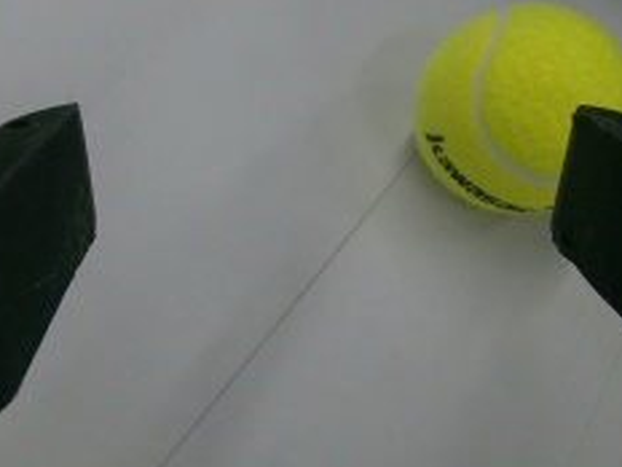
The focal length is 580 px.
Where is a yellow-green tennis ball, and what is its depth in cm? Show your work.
Position in the image: (529, 63)
Opposite edges: (443, 184), (590, 20)
Size in pixels = sqrt((590 - 443)^2 + (184 - 20)^2) = 220 px
Actual size ≈ 6.5 cm
Depth = focal length * actual size / size in pixels = 580 * 6.5 / 220 = 17.1 cm
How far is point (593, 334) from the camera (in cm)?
19.1
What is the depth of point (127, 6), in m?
0.235
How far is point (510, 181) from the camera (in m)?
0.173
